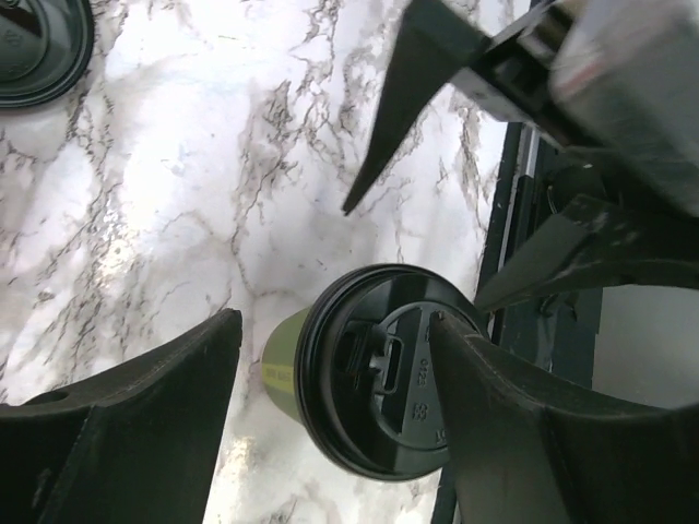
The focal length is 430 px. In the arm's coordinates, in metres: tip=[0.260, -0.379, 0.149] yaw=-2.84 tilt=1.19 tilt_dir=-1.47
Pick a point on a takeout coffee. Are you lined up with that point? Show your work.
Takeout coffee: at (376, 371)
Where the gripper would land if lowered vertically: (315, 326)
Gap right in the picture ≈ 0.021 m
Gap up in the picture ≈ -0.017 m
Picture right, in the arm's axes = (cos(yaw), sin(yaw)) = (cos(-2.84), sin(-2.84)) = (-0.955, -0.297)
Picture up, in the arm's axes = (-sin(yaw), cos(yaw)) = (0.297, -0.955)
Move = gap right × picture right + gap up × picture up = 0.021 × (-0.955, -0.297) + (-0.017) × (0.297, -0.955) = (-0.025, 0.010) m
Target = tip + move = (0.260, -0.379) + (-0.025, 0.010) = (0.235, -0.369) m
Length of the move = √((-0.025)² + 0.010²) = 0.027 m
Lined up (within 0.02 m)? 0.027 ≥ 0.02, so no
